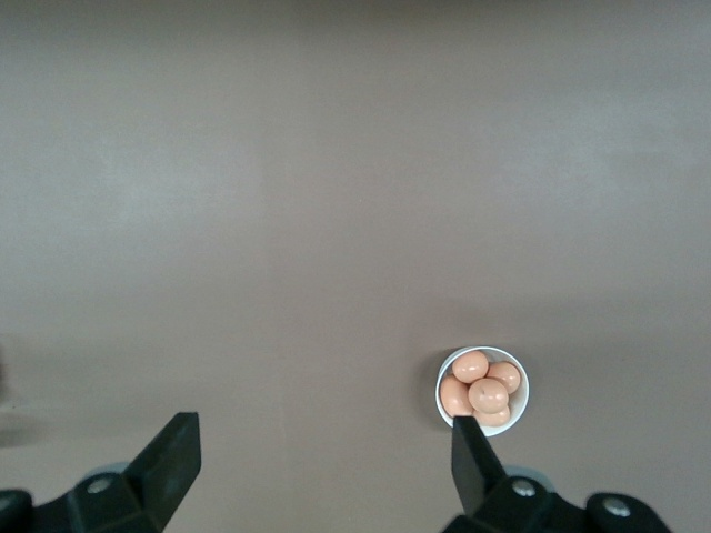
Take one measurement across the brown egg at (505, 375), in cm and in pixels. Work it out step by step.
Physical size ≈ 4.2 cm
Edge pixels: (491, 364), (519, 385)
Apparent size = √((519 − 491)² + (385 − 364)²) = 35 px
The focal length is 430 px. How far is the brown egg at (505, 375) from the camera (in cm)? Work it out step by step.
Depth = focal length × physical size / apparent size = 430 × 4.2 / 35 = 51.6 cm
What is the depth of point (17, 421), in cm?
58.3
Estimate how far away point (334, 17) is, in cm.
53.5
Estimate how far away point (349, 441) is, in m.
0.592
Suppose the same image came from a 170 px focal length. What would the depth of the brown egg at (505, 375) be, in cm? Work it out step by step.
Depth = focal length × physical size / apparent size = 170 × 4.2 / 35 = 20.4 cm
